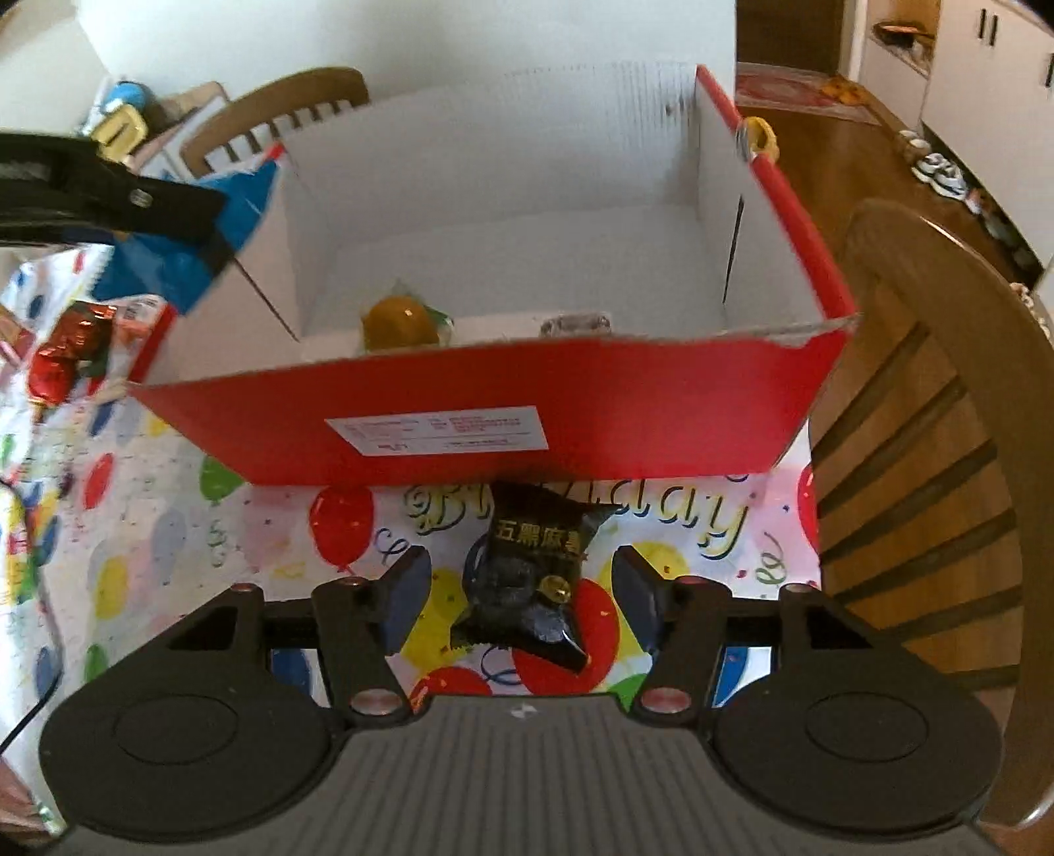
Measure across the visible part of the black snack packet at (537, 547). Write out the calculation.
Physical size: about 6.3 cm
Endpoints: (518, 648), (549, 490)
Size in the image = sqrt((549 - 518)^2 + (648 - 490)^2) = 161 px
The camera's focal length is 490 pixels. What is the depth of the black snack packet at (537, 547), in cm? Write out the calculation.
Distance = focal length * physical size / size in the image = 490 * 6.3 / 161 = 19.2 cm
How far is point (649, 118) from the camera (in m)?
0.240
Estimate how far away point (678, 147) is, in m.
0.254
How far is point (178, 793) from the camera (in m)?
0.032
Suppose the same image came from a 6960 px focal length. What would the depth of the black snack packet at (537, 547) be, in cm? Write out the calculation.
Distance = focal length * physical size / size in the image = 6960 * 6.3 / 161 = 272.3 cm
